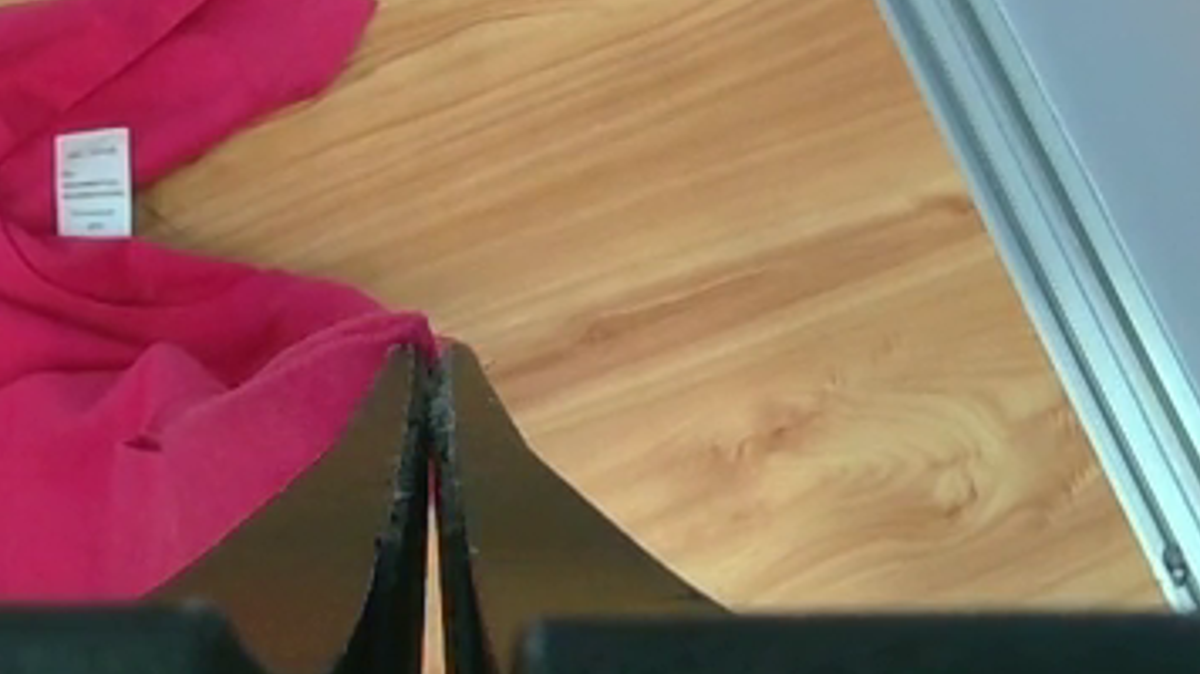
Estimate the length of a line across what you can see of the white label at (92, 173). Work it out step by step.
Real span ≈ 3.5 cm
Endpoints: (92, 133), (92, 237)
Span in pixels = 237 - 133 = 104 px
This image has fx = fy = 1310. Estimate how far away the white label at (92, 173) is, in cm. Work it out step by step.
Depth = focal length · real span / span in pixels = 1310 · 3.5 / 104 = 44.1 cm
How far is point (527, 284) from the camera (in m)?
0.463
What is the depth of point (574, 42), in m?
0.487
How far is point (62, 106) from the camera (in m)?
0.453
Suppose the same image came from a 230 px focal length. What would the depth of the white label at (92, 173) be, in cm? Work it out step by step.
Depth = focal length · real span / span in pixels = 230 · 3.5 / 104 = 7.7 cm
